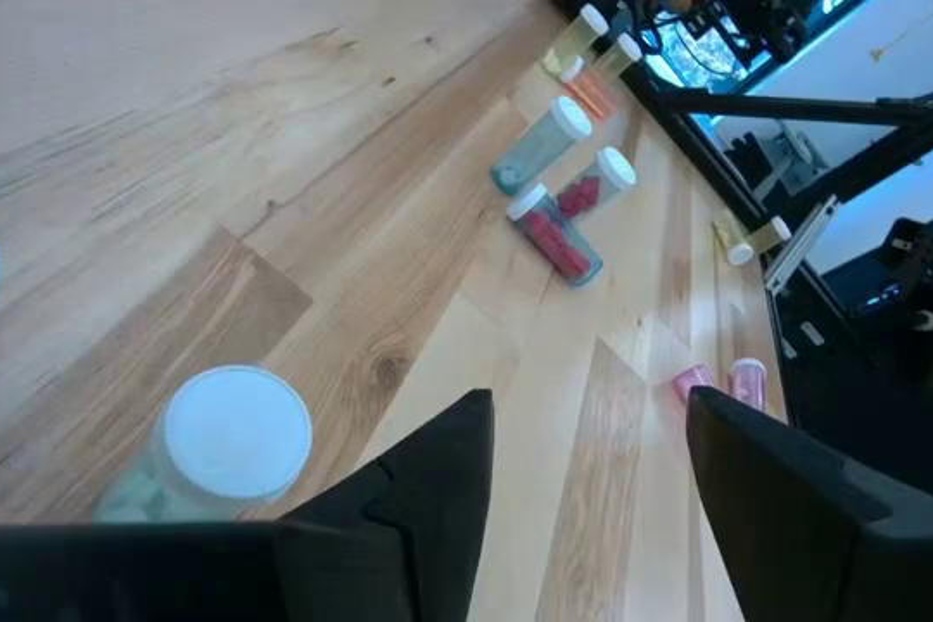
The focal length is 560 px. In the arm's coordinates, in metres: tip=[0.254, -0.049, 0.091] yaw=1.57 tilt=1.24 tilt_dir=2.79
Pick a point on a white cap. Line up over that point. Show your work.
White cap: pixel (571, 118)
Where the gripper would land: (324, 550)
Gap right in the picture ≈ 0.046 m
Gap up in the picture ≈ 0.226 m
Picture right, in the arm's axes = (cos(yaw), sin(yaw)) = (cos(1.57), sin(1.57)) = (0.001, 1.000)
Picture up, in the arm's axes = (-sin(yaw), cos(yaw)) = (-1.000, 0.001)
Move = gap right * picture right + gap up * picture up = 0.046 * (0.001, 1.000) + 0.226 * (-1.000, 0.001) = (-0.226, 0.046) m
Target = tip + move = (0.254, -0.049) + (-0.226, 0.046) = (0.028, -0.003) m
Length of the move = sqrt((-0.226)^2 + 0.046^2) = 0.231 m
Already lined up (within 0.02 m)? 0.231 >= 0.02, so no
